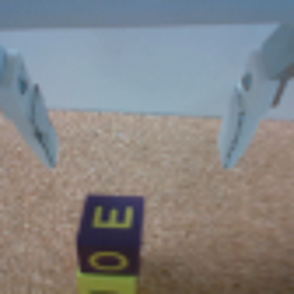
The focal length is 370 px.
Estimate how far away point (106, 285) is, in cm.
22.6
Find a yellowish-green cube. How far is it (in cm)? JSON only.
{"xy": [85, 281], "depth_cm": 22.3}
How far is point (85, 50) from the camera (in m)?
0.36
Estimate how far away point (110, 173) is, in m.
0.33
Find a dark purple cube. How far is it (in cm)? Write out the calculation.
Pixel: (110, 236)
Edges: (110, 197), (110, 271)
Span in the image = 271 - 197 = 74 px
Real span: about 4.1 cm
Depth = focal length * real span / span in the image = 370 * 4.1 / 74 = 20.5 cm
